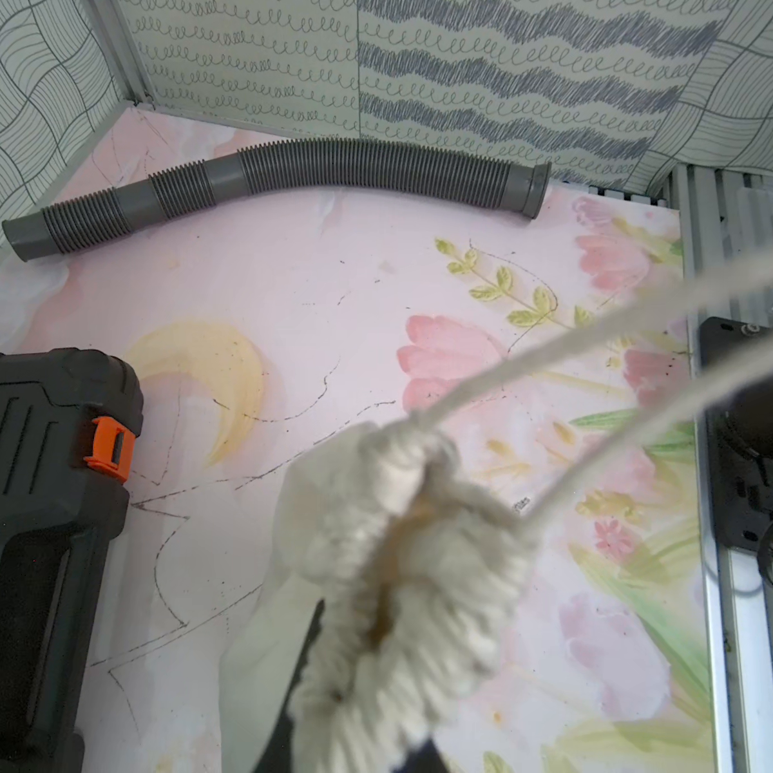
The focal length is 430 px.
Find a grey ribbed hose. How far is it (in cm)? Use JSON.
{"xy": [487, 183], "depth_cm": 46.0}
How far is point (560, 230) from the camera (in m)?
0.477
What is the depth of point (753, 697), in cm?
29.0
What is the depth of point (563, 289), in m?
0.442
